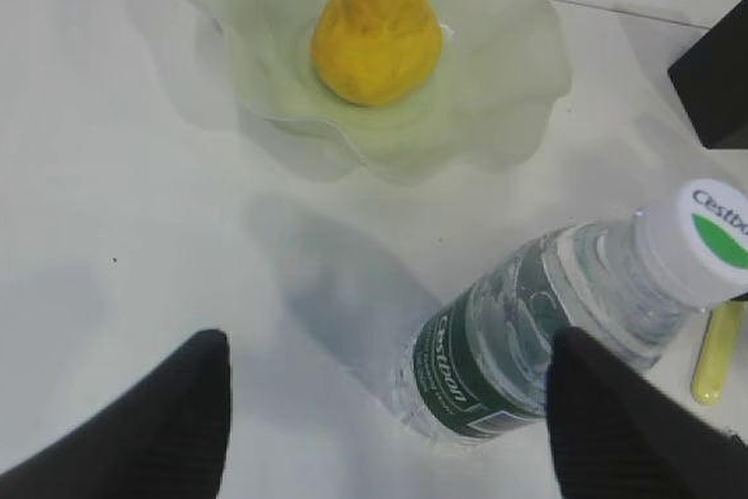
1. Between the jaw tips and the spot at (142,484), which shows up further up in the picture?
the jaw tips
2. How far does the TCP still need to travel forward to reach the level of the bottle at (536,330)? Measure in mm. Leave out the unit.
79
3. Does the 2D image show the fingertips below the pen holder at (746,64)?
yes
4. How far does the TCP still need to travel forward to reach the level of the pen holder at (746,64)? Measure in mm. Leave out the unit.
340
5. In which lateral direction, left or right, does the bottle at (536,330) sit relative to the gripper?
right
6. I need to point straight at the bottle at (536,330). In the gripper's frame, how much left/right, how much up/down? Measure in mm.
right: 48 and down: 39
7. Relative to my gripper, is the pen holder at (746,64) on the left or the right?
right
